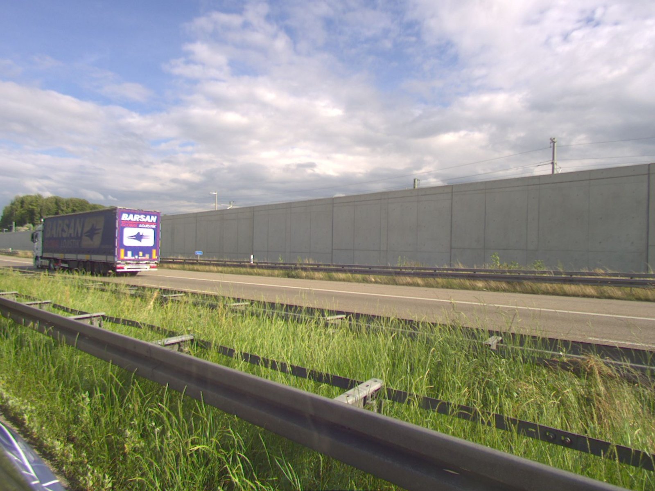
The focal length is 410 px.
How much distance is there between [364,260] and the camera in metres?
30.1

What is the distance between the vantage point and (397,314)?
10372mm

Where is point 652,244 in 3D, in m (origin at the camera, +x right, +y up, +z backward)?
(15.36, 0.03, -18.81)

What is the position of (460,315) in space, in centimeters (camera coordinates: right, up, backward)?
(340, -173, -1032)

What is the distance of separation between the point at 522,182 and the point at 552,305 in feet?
40.8

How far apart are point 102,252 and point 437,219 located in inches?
816

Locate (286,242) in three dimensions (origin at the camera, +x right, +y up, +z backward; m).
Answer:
(-3.54, 0.31, -35.78)

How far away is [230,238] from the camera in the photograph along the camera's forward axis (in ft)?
135

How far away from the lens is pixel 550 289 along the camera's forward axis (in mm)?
16152

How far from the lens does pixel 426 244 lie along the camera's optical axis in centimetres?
2675

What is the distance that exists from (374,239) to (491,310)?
18542 millimetres

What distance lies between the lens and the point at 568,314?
10.5m

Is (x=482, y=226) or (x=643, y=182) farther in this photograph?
(x=482, y=226)

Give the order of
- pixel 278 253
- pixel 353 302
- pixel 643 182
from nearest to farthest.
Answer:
1. pixel 353 302
2. pixel 643 182
3. pixel 278 253

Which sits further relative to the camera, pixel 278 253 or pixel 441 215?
pixel 278 253

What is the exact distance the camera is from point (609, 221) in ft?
65.5

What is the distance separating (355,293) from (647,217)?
14.9 meters

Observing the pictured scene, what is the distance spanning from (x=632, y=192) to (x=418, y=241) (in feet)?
38.9

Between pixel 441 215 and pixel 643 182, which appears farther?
pixel 441 215

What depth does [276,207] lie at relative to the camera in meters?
36.8

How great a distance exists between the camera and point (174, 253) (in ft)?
78.3

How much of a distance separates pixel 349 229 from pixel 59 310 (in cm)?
2579

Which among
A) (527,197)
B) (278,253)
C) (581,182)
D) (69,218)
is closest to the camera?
(581,182)
